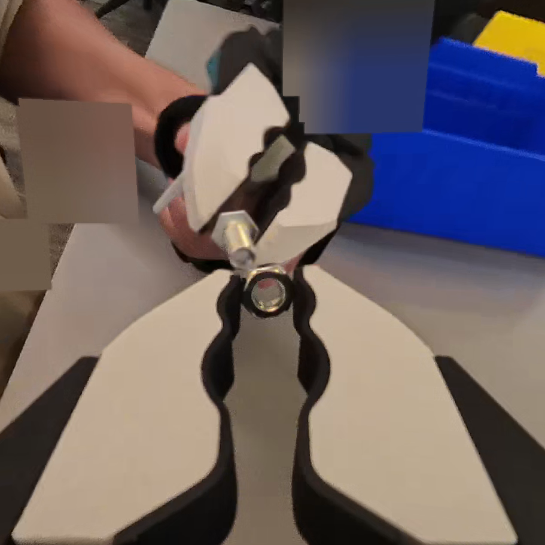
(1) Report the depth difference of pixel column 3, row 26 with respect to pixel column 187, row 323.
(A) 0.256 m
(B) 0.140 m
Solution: A
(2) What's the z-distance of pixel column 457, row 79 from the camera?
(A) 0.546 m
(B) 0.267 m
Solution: A
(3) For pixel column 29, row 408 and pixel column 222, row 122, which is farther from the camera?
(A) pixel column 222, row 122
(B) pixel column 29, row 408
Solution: A
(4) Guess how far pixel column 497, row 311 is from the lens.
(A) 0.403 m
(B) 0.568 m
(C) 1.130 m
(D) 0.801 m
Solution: A
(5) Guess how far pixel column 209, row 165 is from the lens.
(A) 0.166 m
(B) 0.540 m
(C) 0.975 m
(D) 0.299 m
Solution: A
